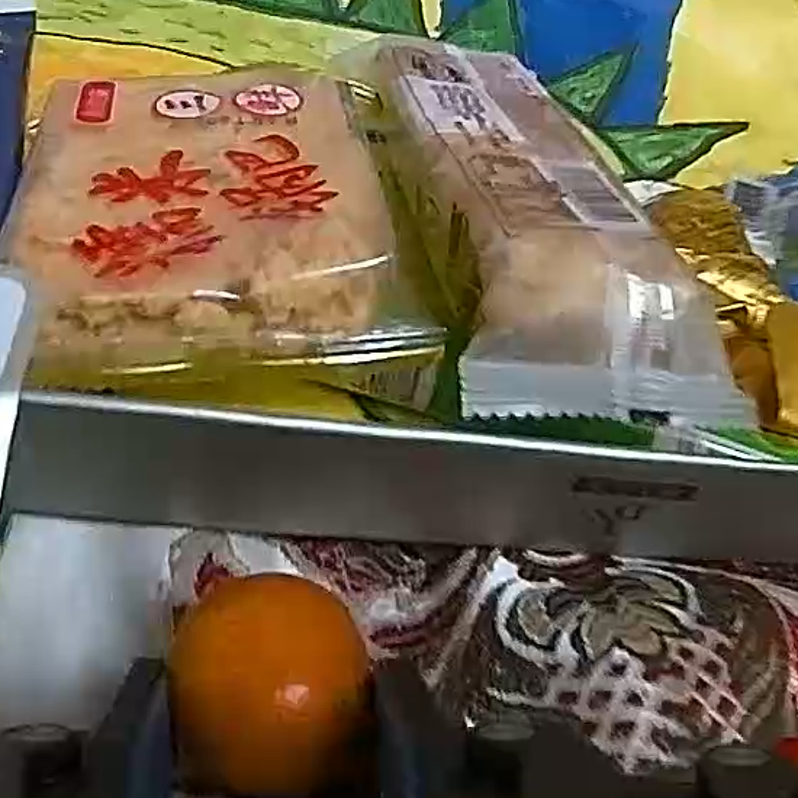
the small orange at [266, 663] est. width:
26 millimeters
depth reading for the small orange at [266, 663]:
137 millimeters
